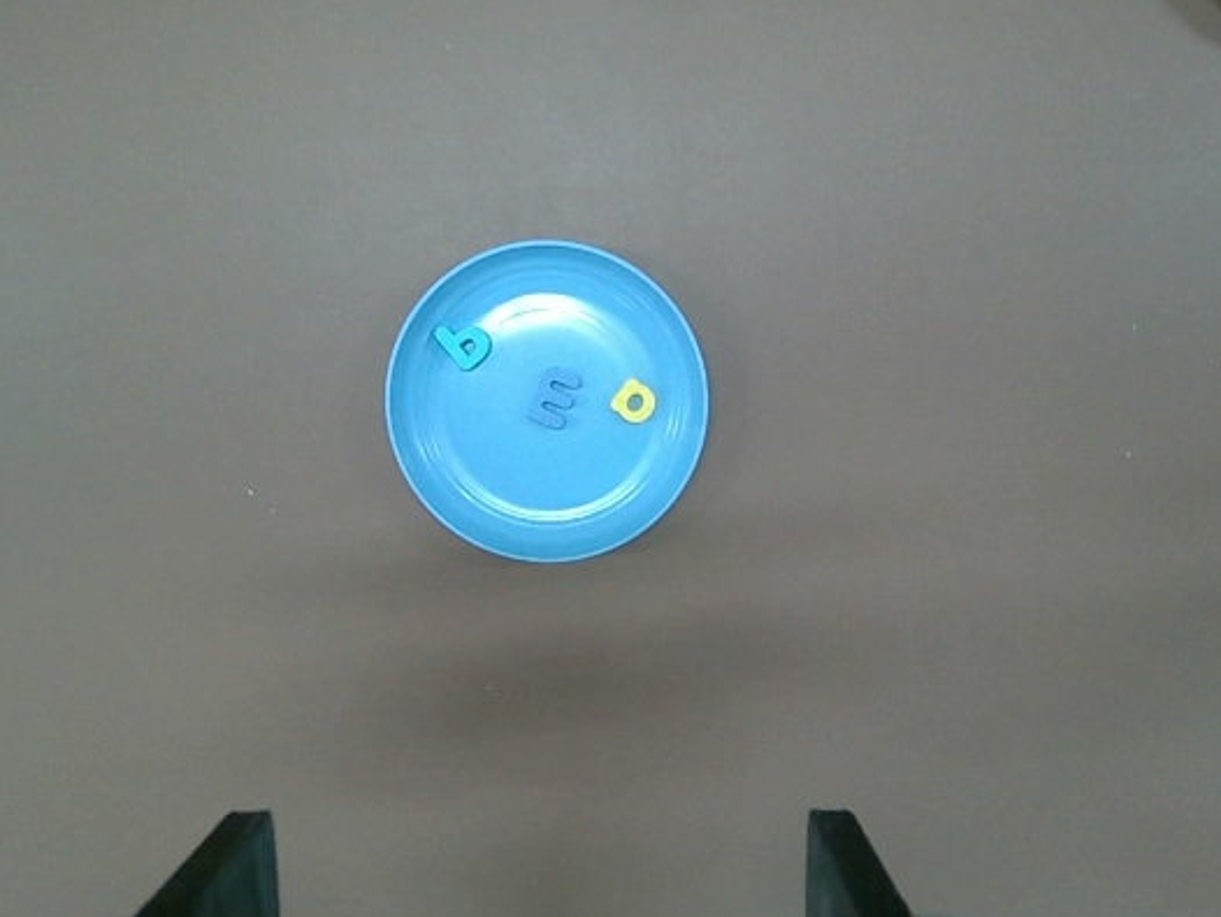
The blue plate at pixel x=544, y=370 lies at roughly 566 millimetres from the camera.
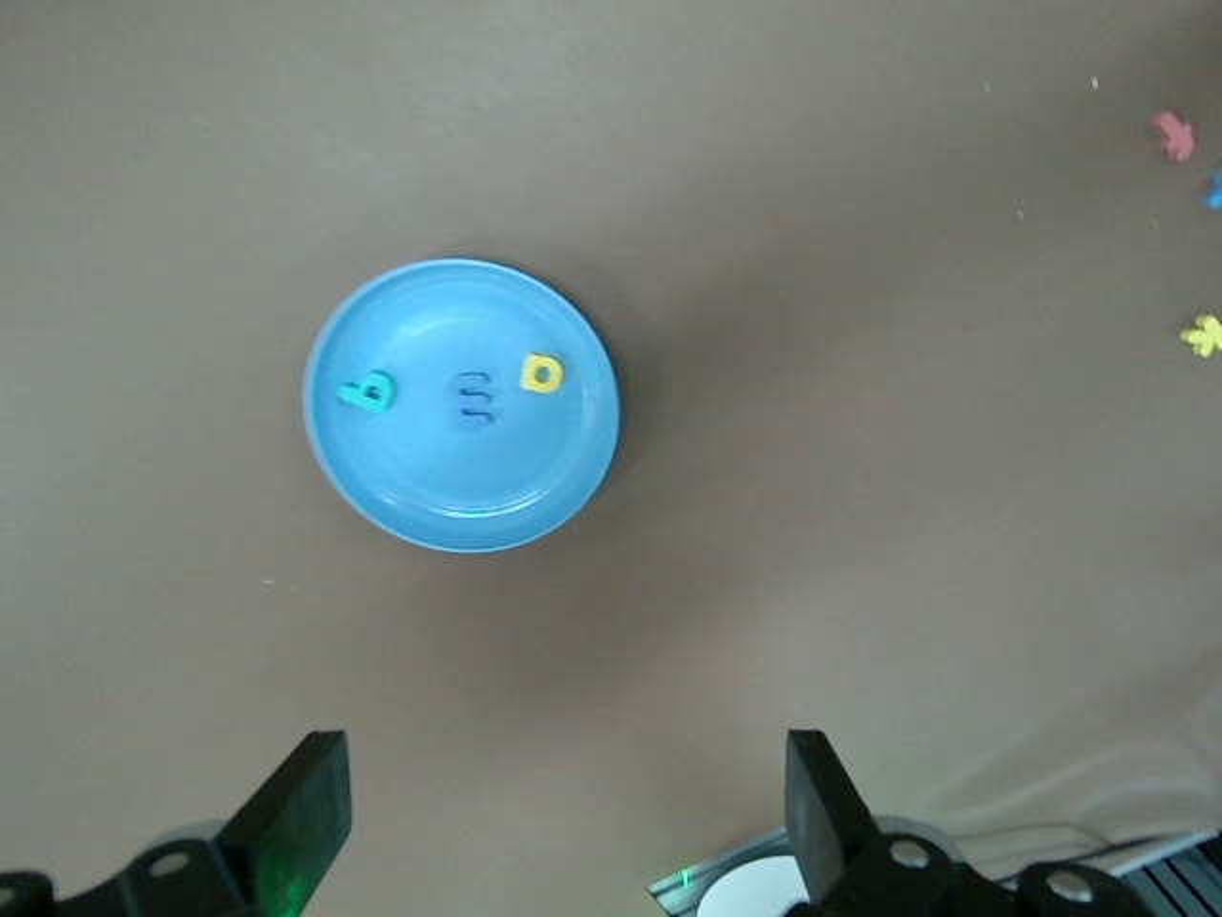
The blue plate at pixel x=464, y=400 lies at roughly 487 millimetres from the camera.
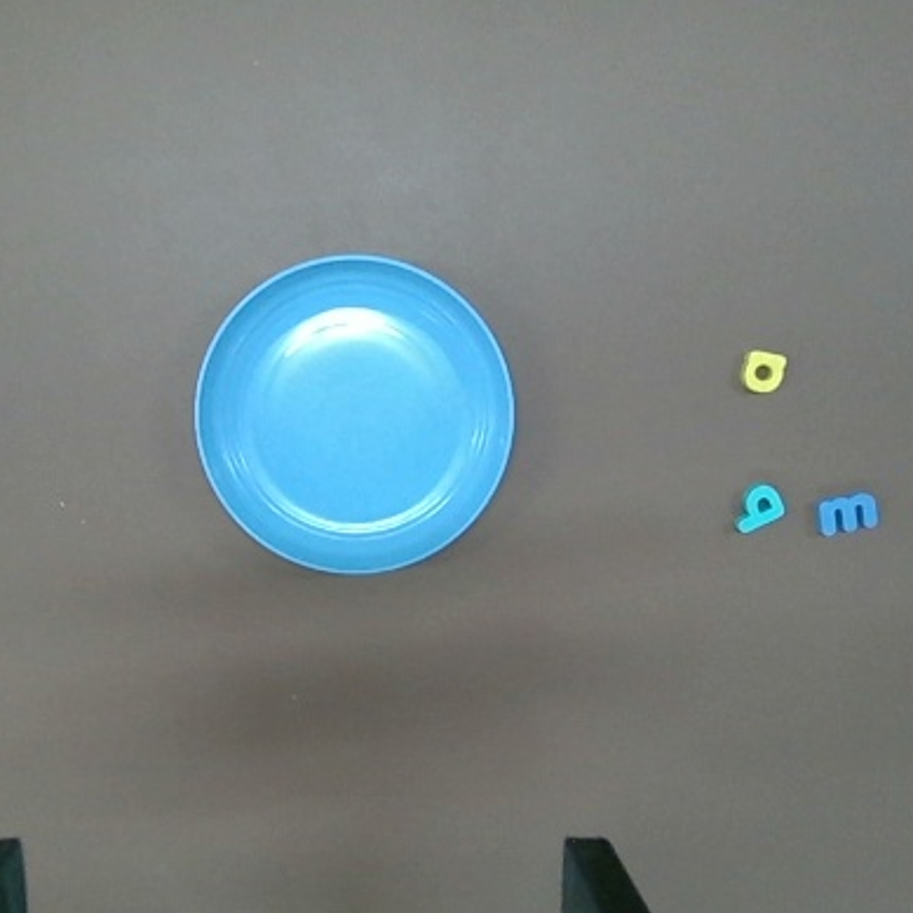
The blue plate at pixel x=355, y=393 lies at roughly 579 millimetres from the camera.
